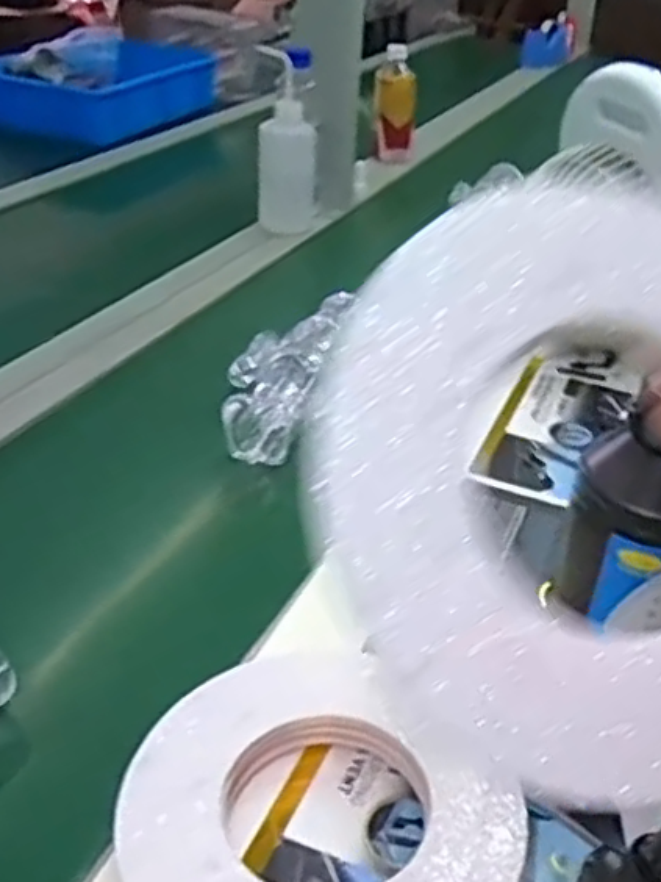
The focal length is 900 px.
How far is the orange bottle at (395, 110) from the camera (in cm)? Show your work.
Opposite edges: (395, 43), (395, 162)
Actual size ≈ 20.1 cm
Apparent size = 162 − 43 = 119 px
Depth = focal length × actual size ÷ apparent size = 900 × 20.1 ÷ 119 = 152.0 cm
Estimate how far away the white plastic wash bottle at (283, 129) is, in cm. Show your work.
Opposite edges: (283, 50), (285, 235)
Actual size ≈ 24.1 cm
Apparent size = √((285 − 283)² + (235 − 50)²) = 185 px
Depth = focal length × actual size ÷ apparent size = 900 × 24.1 ÷ 185 = 117.2 cm
